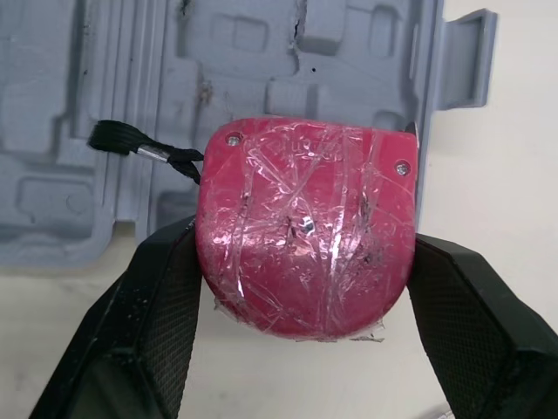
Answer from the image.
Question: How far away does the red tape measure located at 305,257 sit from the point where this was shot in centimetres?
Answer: The camera is 8.2 cm from the red tape measure located at 305,257.

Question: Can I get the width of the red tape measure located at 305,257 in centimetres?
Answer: roughly 5.5 cm

